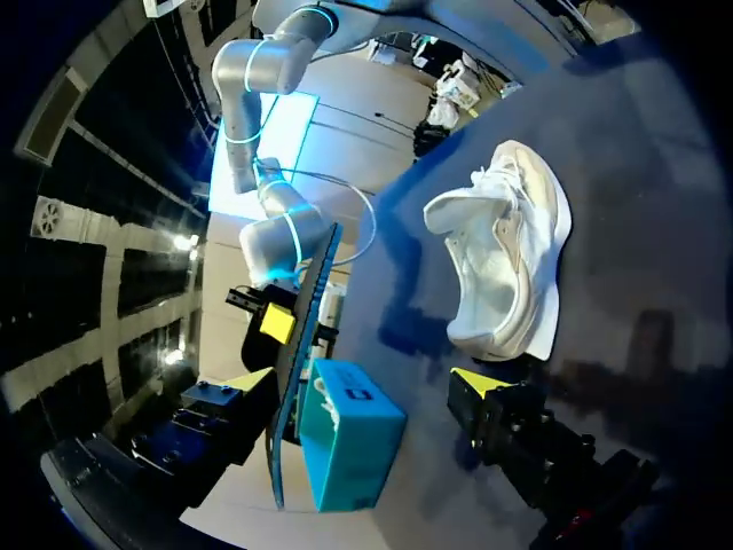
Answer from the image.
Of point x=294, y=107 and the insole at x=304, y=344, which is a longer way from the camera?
Point x=294, y=107.
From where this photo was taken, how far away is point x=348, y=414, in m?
0.394 meters.
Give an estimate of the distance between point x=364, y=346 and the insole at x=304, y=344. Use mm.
627 millimeters.
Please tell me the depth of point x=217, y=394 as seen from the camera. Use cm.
6.5 centimeters.
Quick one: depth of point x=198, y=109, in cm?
286.6 centimeters.
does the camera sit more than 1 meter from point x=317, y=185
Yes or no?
Yes.
